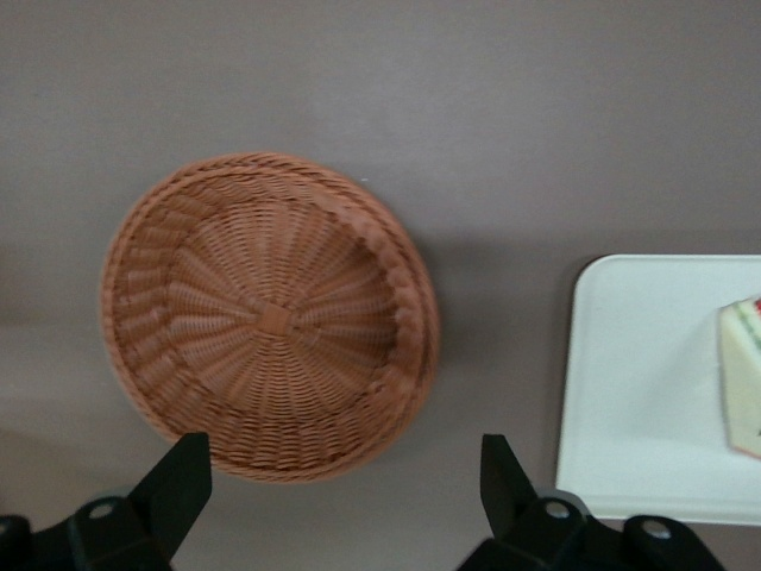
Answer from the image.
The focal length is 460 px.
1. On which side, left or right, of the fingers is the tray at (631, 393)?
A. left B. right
B
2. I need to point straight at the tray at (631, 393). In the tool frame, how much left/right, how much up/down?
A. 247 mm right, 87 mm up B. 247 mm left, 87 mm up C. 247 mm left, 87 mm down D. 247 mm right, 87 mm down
D
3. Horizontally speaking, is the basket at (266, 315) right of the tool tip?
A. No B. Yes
A
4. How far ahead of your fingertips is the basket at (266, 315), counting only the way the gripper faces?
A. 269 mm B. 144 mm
A
